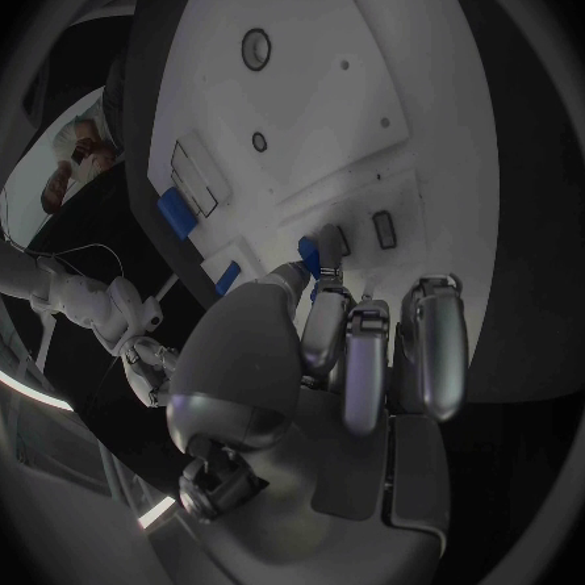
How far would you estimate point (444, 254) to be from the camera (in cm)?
9.1

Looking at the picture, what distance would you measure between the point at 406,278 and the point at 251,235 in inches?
6.17

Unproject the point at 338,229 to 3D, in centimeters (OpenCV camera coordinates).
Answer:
(3.3, -3.6, 12.4)

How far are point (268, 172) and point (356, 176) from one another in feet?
0.210

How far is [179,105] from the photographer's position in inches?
4.70

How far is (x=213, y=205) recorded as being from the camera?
0.528ft

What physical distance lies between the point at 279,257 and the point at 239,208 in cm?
5.9

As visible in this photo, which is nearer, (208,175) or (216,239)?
(208,175)

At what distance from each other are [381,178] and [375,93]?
0.132ft

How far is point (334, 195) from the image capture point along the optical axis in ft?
0.371

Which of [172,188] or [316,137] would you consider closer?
[316,137]

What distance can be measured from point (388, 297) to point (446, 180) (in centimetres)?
9.1

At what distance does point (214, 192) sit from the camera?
0.153 meters

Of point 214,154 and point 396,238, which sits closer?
point 396,238

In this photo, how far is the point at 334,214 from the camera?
0.119m

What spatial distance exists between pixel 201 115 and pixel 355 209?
0.148 m

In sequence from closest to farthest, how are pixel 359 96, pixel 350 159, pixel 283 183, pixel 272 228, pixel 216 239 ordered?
pixel 359 96
pixel 350 159
pixel 283 183
pixel 272 228
pixel 216 239

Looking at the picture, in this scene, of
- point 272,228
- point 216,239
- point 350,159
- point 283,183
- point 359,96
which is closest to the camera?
point 359,96

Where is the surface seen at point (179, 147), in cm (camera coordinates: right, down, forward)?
(-10.9, -11.0, 13.0)

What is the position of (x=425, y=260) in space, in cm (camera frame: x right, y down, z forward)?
(9.1, -1.7, 10.2)

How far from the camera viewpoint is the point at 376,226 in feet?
0.346

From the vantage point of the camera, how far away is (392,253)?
11.0 centimetres

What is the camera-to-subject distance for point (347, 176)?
0.328 ft
